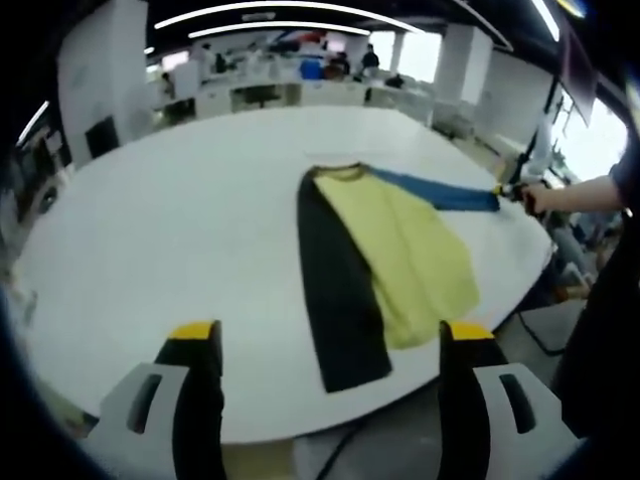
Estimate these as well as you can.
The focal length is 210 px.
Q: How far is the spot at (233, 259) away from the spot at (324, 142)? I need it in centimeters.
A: 49.5 cm or so.
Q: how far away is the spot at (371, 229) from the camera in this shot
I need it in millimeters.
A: Maybe 365 mm.
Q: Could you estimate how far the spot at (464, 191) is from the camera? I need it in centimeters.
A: Approximately 52.3 cm.
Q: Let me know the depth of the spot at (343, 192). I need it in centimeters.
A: Maybe 44.3 cm.
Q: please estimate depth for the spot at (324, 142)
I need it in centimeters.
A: About 64.6 cm.
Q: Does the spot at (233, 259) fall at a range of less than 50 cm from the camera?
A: Yes
